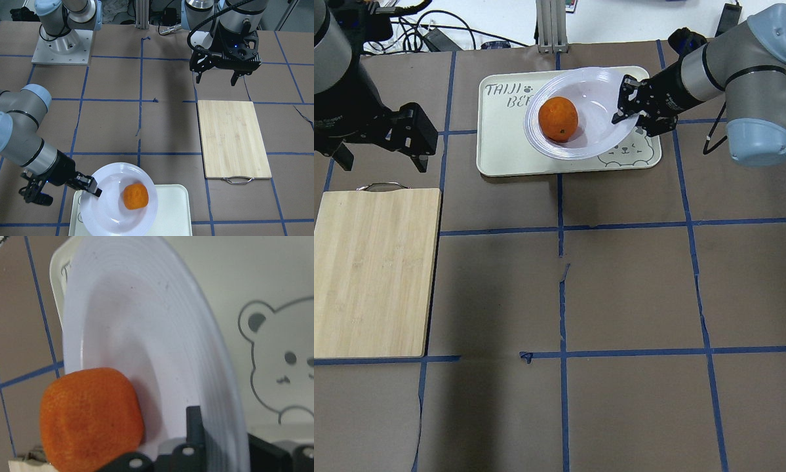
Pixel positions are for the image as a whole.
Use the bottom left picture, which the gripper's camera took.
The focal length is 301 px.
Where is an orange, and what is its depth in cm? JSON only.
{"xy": [92, 417], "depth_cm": 26.0}
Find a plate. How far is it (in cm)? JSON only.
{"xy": [143, 323], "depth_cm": 22.7}
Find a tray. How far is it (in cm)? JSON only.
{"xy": [266, 245], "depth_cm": 23.6}
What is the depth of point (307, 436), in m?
0.23
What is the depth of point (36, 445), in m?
0.53
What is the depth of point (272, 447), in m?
0.11
